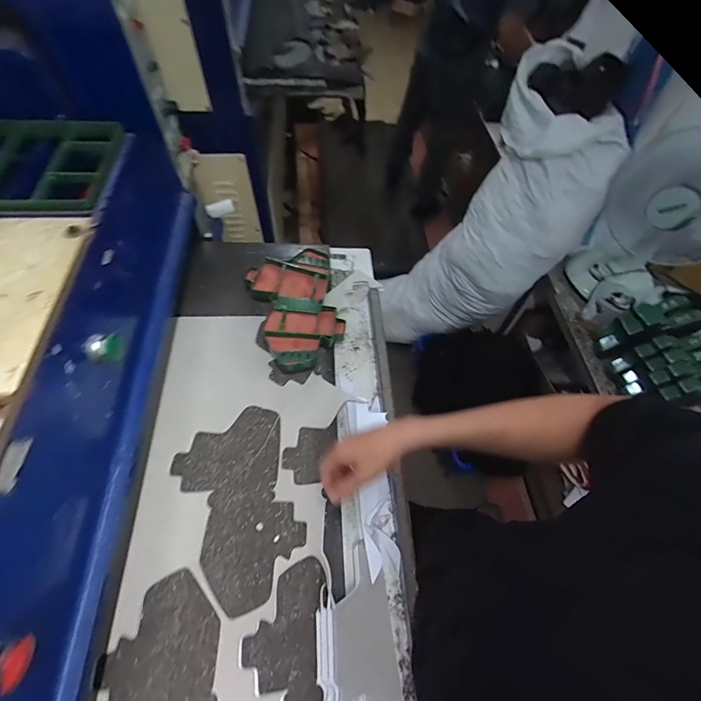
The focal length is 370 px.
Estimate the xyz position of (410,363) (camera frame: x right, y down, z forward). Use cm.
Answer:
(28.6, 6.2, 177.8)

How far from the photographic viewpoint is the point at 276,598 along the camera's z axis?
0.560m

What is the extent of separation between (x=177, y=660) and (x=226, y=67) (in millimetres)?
1453

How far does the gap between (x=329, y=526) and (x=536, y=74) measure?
1.720 metres

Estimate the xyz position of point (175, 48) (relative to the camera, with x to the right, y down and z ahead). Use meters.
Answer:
(-0.527, -0.911, 1.120)

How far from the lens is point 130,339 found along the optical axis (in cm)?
57.1

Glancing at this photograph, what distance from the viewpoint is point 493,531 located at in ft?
1.475

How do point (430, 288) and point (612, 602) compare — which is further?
point (430, 288)

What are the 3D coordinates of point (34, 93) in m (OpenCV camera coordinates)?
(-0.580, -0.472, 0.681)

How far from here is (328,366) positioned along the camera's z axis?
77.5 centimetres

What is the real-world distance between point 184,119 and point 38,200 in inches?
40.50

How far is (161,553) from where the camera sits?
57.5cm

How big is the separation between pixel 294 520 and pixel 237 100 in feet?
4.292

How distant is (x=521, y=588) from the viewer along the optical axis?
1.414 feet

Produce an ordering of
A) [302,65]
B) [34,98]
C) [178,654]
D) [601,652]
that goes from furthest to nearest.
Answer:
[302,65], [34,98], [178,654], [601,652]

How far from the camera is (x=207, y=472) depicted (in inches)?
25.31

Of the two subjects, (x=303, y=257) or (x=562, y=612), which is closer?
(x=562, y=612)

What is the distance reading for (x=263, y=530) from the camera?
0.605 meters

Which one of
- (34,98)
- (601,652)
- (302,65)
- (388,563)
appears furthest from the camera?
(302,65)

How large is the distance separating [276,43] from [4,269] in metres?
1.440

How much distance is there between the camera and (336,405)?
73.1cm

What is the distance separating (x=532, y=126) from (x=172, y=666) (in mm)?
1483

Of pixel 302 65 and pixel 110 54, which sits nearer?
pixel 110 54
